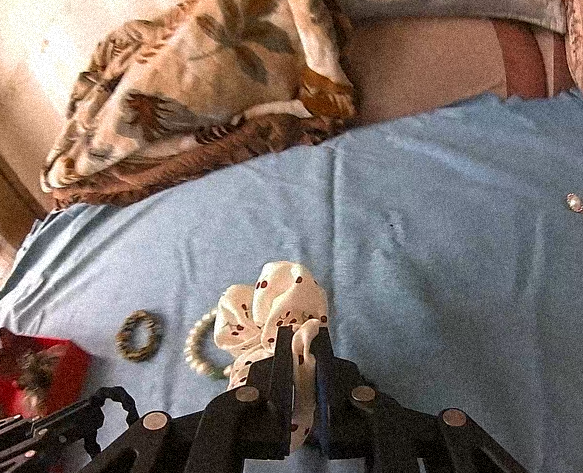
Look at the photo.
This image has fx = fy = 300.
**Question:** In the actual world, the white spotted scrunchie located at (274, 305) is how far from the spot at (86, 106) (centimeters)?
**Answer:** 61

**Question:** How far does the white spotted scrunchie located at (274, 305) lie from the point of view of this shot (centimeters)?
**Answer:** 14

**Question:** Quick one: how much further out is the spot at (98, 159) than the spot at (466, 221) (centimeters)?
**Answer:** 23

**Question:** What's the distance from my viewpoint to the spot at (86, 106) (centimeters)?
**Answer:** 46

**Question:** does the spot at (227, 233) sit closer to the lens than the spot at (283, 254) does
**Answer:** no

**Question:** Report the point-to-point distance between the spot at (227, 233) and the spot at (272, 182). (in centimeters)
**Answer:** 9

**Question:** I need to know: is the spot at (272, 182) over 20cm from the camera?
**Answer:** yes

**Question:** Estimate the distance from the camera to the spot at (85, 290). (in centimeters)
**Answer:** 37

